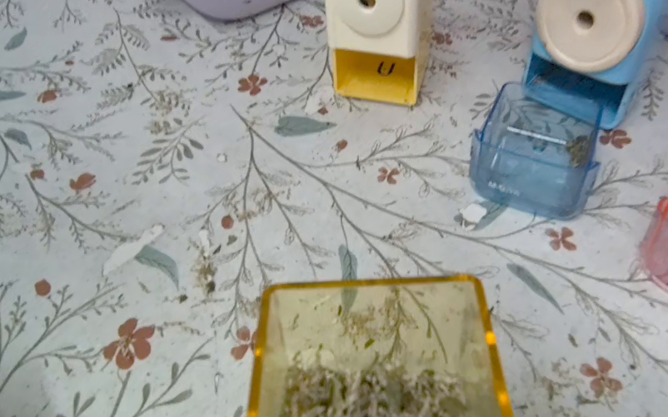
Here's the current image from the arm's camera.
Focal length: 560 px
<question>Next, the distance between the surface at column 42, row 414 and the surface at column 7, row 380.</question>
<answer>2.1 cm</answer>
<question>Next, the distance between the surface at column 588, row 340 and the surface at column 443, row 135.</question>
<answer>12.7 cm</answer>
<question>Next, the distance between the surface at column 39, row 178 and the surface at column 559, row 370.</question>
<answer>25.4 cm</answer>
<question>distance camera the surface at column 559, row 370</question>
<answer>20.3 cm</answer>
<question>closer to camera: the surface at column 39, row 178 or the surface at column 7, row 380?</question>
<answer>the surface at column 7, row 380</answer>
